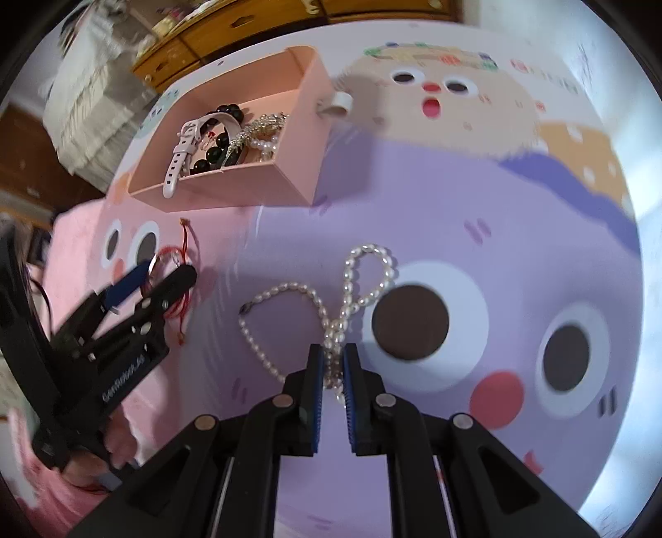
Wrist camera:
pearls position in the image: (331, 323)
